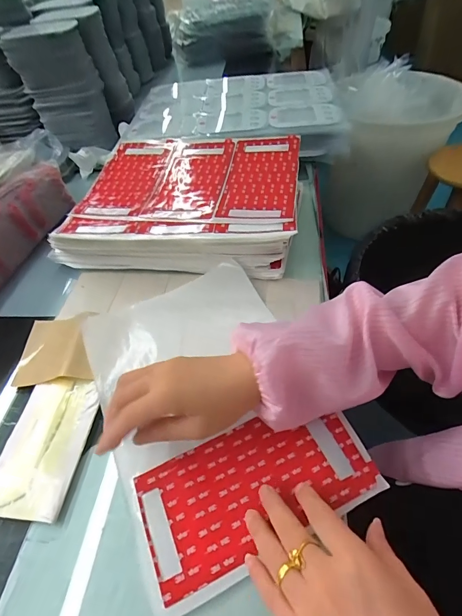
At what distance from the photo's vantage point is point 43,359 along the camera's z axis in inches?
16.39

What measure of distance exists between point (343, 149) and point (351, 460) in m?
0.560

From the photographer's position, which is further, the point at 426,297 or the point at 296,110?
the point at 296,110

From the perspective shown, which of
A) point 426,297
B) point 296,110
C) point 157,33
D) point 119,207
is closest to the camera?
point 426,297

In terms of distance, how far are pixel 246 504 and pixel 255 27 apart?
149.0cm

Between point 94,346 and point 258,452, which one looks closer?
point 258,452

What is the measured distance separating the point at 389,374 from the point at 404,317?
2.60 inches

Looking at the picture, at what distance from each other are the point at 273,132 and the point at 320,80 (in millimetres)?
282

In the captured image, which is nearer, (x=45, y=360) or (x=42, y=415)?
(x=42, y=415)

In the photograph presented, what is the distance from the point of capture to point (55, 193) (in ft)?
1.902

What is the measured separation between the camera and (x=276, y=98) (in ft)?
2.337

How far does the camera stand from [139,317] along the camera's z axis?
17.20 inches

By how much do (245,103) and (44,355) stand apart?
2.009 ft

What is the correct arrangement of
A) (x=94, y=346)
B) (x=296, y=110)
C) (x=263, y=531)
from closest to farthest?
1. (x=263, y=531)
2. (x=94, y=346)
3. (x=296, y=110)

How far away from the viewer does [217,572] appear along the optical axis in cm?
27.0

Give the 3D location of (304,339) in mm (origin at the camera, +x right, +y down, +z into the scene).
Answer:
(60, 26, 284)

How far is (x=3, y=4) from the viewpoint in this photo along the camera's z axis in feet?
2.237

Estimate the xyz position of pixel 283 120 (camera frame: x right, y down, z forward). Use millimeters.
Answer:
(97, -347, 645)

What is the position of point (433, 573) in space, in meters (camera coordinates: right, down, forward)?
(0.216, 0.283, 0.372)

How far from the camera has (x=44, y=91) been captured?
0.682 metres

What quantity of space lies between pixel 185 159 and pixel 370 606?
560mm

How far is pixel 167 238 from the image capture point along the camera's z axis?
43.2cm

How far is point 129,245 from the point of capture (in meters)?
0.447
